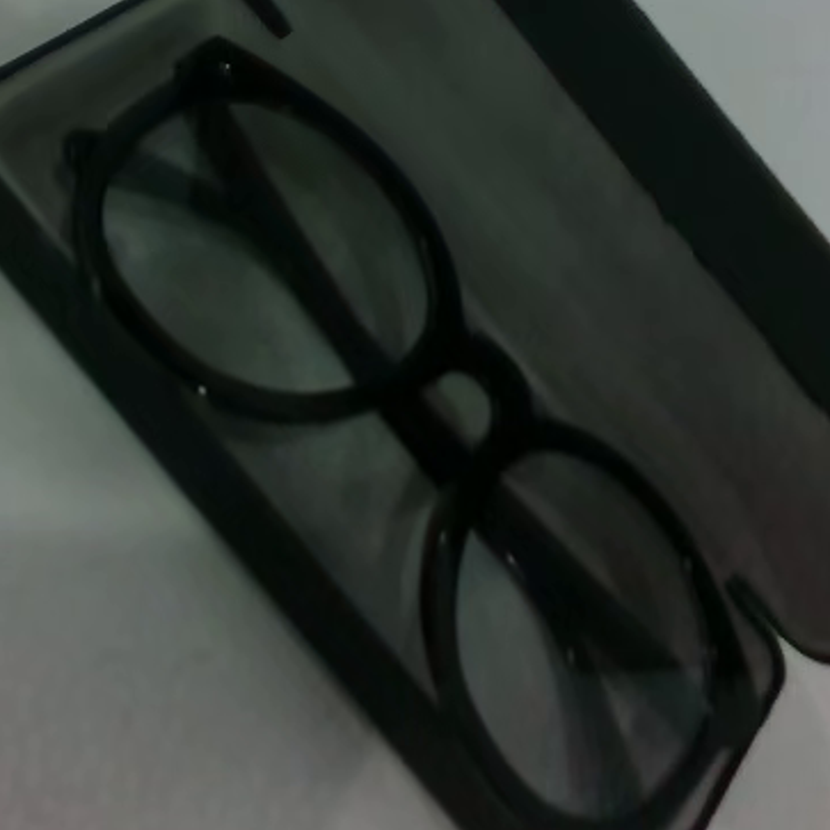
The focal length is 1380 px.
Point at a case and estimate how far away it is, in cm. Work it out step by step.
Pixel: (597, 174)
Edges: (236, 554), (747, 141)
Size in the image = sqrt((747 - 236)**2 + (554 - 141)**2) = 657 px
True size ~ 9.4 cm
Depth = focal length * true size / size in the image = 1380 * 9.4 / 657 = 19.7 cm
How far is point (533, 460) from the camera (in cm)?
22.6
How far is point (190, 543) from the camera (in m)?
0.207
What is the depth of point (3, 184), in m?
0.199
